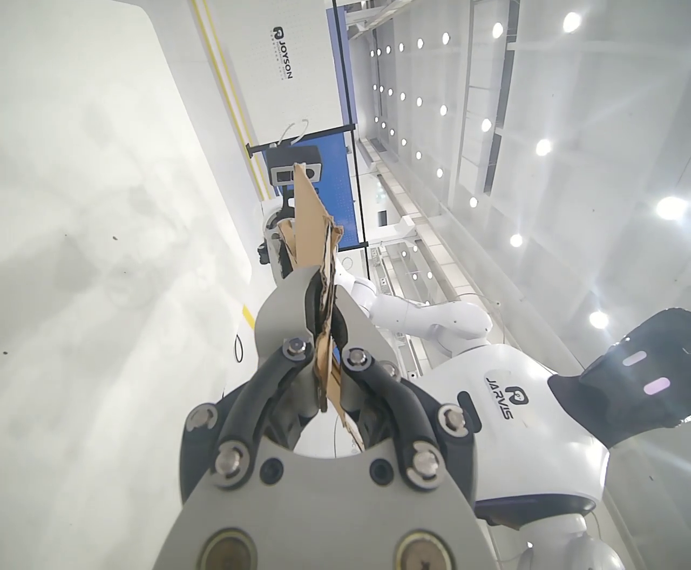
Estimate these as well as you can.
Query: What's the distance from my viewpoint to the point at 490,151?
Result: roughly 4.77 m
Query: Which is further into the scene, the point at 439,416 or the point at 511,198?
Result: the point at 511,198
Query: Can you tell me which is farther away, the point at 228,109 or the point at 465,62?
Result: the point at 465,62
Query: Estimate, in the real 3D scene, the distance from the point at 228,109 to the point at 573,67.
Result: roughly 4.37 m
Query: Estimate the distance that separates the point at 490,151 and the point at 465,62.
Result: roughly 1.76 m
Query: Which of these two is further from the camera: the point at 537,153, the point at 573,67?
Result: the point at 537,153
